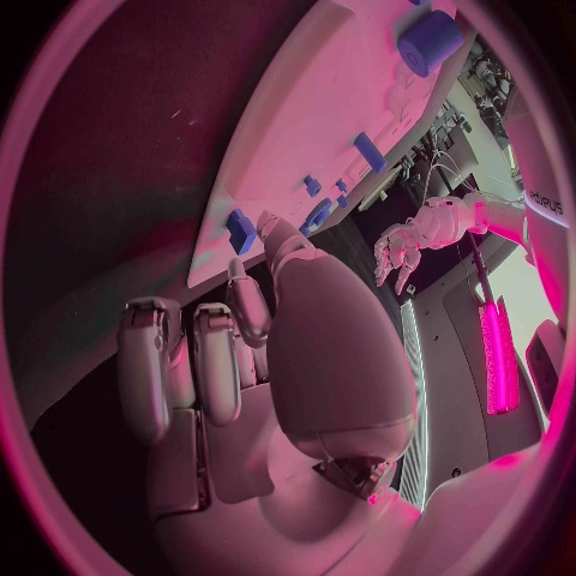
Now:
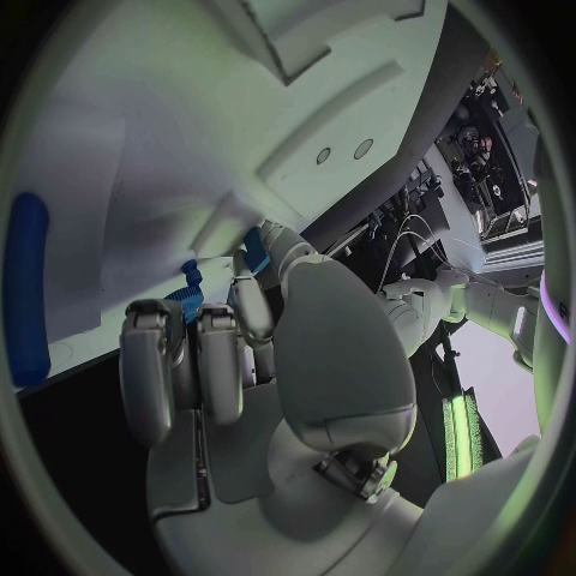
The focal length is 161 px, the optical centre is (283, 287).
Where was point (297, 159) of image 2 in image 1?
[386, 134]
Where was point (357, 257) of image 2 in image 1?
[391, 200]
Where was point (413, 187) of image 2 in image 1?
[439, 125]
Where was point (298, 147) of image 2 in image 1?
[387, 131]
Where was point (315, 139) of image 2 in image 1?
[392, 127]
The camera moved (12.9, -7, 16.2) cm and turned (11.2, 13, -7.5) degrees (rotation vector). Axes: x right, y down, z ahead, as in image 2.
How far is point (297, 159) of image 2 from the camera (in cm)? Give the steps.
Match in image 1: (386, 134)
Lens distortion: too large to triangulate
Estimated depth ≈ 8.8 cm
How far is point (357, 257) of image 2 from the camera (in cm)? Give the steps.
Match in image 1: (391, 200)
Lens distortion: too large to triangulate
Estimated depth ≈ 228.9 cm
